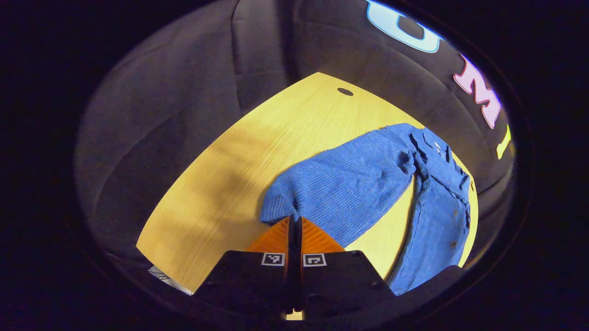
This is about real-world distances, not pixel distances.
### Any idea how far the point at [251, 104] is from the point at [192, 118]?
30.8 centimetres

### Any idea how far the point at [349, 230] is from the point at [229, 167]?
19.1 centimetres

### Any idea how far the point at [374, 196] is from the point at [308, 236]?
13.6 centimetres

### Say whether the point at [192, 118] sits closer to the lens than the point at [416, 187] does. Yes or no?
no

